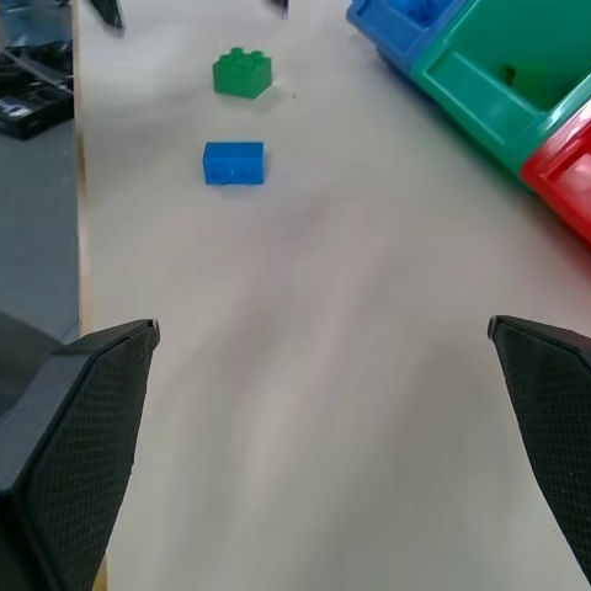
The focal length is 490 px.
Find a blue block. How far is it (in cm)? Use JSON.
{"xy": [232, 163], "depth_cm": 25.4}
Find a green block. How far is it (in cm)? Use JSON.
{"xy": [243, 74], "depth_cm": 32.9}
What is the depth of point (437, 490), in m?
0.15
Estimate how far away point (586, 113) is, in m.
0.21
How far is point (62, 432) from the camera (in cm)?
6.2
